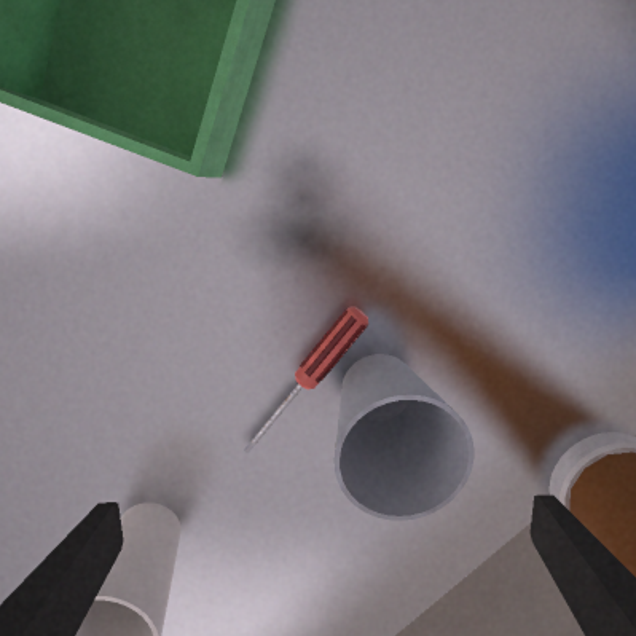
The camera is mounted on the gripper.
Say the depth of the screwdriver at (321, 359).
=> 35.7 centimetres.
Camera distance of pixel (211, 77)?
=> 32.4 centimetres.
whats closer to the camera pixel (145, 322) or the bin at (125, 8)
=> The bin at (125, 8).
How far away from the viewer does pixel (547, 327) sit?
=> 37.6 centimetres.
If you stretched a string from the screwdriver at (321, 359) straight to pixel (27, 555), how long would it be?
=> 28.8 centimetres.
